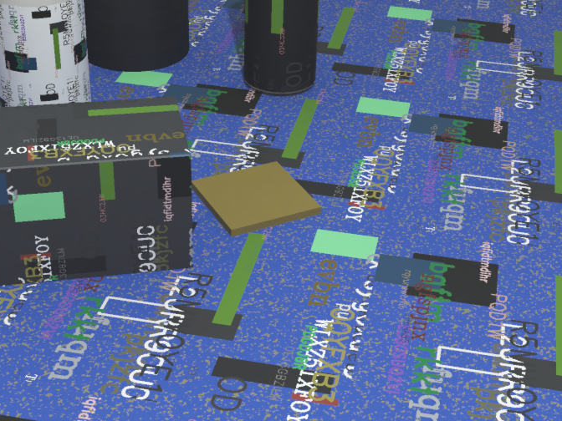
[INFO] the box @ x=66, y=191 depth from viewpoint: 22.6 inches
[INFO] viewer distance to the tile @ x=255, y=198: 26.4 inches
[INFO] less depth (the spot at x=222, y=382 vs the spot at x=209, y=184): the spot at x=222, y=382
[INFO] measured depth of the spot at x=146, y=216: 23.3 inches
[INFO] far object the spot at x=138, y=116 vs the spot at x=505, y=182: the spot at x=505, y=182
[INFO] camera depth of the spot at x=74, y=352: 21.8 inches
